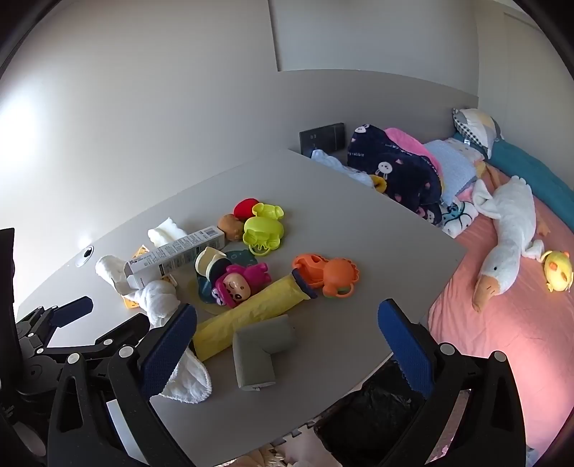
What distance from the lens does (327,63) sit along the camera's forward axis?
45.8 cm

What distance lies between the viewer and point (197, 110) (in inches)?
15.01

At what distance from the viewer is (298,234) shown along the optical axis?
319 millimetres

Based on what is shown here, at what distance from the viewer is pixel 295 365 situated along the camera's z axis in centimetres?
19.0

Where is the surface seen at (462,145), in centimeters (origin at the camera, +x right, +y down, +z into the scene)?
(117.1, -64.0, 100.9)

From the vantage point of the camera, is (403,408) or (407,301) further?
(403,408)

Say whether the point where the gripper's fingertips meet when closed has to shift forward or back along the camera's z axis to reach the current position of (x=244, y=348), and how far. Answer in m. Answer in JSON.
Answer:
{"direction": "forward", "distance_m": 0.046}

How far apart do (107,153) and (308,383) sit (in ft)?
1.685

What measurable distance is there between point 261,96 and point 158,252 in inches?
16.43

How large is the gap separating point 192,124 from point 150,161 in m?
0.120

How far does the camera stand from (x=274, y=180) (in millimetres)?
443

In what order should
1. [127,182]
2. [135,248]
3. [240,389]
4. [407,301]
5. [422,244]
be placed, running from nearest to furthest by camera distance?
1. [240,389]
2. [407,301]
3. [422,244]
4. [135,248]
5. [127,182]

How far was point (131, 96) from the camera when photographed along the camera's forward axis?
27.7cm

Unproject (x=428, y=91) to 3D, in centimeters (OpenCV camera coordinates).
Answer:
(73.9, -77.7, 76.4)

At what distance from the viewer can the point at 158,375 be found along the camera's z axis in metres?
0.063

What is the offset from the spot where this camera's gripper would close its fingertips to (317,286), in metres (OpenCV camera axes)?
(0.033, 0.013, 0.109)

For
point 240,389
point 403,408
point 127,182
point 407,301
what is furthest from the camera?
point 403,408

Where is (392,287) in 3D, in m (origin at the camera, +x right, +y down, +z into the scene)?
(0.126, 0.055, 0.237)

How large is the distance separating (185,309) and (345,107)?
0.703 m

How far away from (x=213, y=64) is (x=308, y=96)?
269 mm

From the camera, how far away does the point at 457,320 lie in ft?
1.830

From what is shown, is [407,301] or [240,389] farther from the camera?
[407,301]

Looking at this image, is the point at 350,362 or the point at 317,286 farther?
the point at 317,286

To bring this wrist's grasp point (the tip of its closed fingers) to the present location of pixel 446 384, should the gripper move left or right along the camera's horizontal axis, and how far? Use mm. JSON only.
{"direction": "right", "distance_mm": 51}

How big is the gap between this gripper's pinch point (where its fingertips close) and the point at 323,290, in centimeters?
10.4

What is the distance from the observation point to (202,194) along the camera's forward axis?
17.24 inches

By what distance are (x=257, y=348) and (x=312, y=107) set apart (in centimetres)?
58.8
